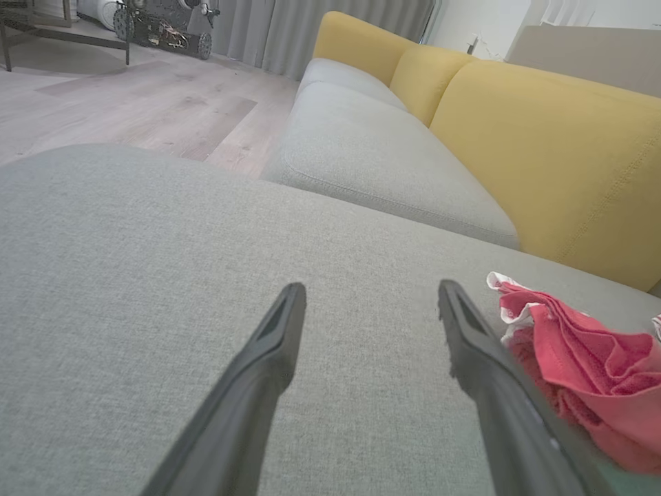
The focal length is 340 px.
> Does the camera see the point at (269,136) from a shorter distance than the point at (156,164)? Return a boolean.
false
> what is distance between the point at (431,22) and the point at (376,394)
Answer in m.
3.61m
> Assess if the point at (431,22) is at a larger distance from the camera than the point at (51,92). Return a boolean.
true
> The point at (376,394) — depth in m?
0.21m
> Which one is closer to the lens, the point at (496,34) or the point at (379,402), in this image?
the point at (379,402)
